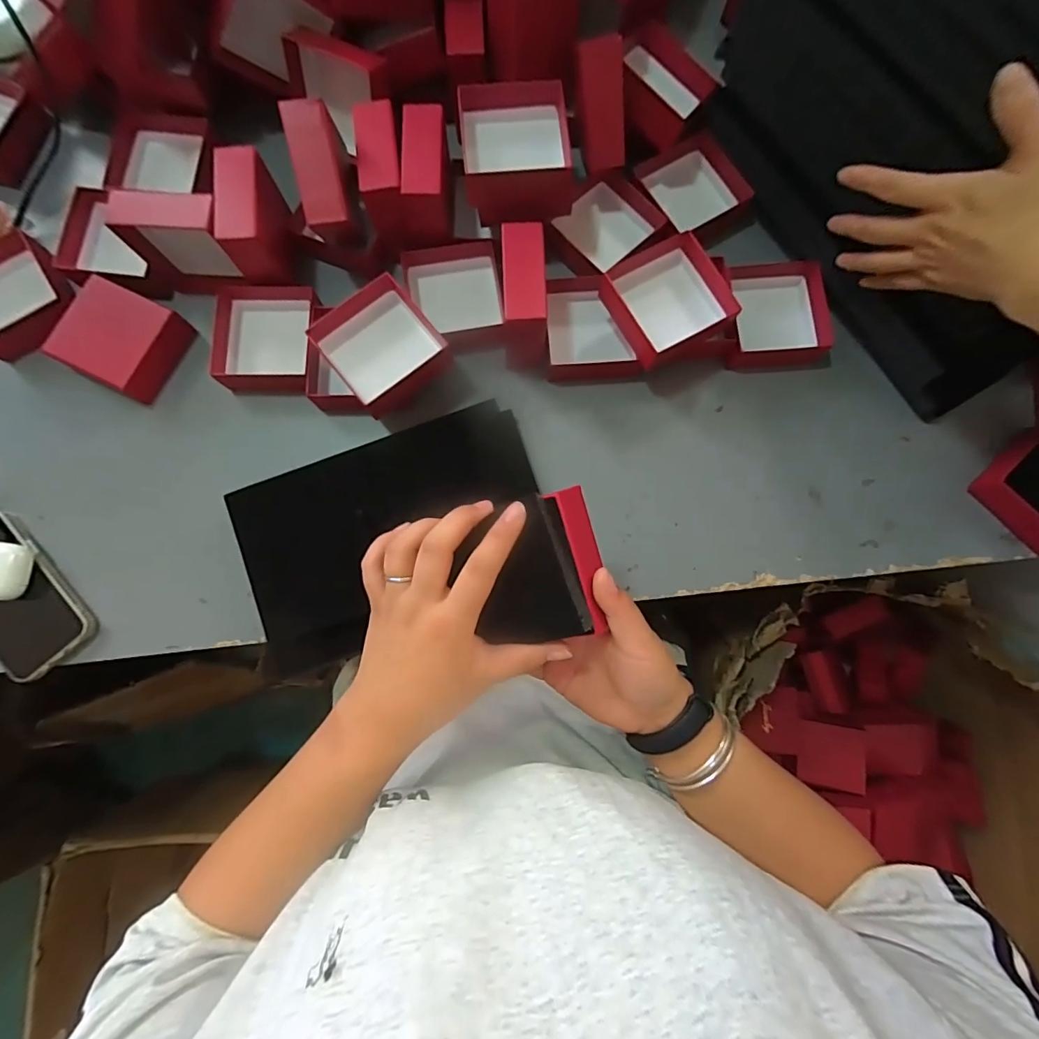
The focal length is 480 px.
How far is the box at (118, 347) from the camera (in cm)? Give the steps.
Endpoints: (66, 309), (175, 369)
True span ~ 11.6 cm
Span in pixels = sqrt((175 - 66)**2 + (369 - 309)**2) = 124 px
Depth = focal length * true span / span in pixels = 480 * 11.6 / 124 = 44.9 cm
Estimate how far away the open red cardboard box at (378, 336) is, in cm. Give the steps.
Endpoints: (341, 303), (416, 394)
True span ~ 10.3 cm
Span in pixels = sqrt((416 - 341)**2 + (394 - 303)**2) = 118 px
Depth = focal length * true span / span in pixels = 480 * 10.3 / 118 = 41.9 cm
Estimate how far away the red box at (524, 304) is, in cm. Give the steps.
Endpoints: (521, 222), (527, 368)
True span ~ 13.0 cm
Span in pixels = sqrt((527 - 521)**2 + (368 - 222)**2) = 146 px
Depth = focal length * true span / span in pixels = 480 * 13.0 / 146 = 42.7 cm
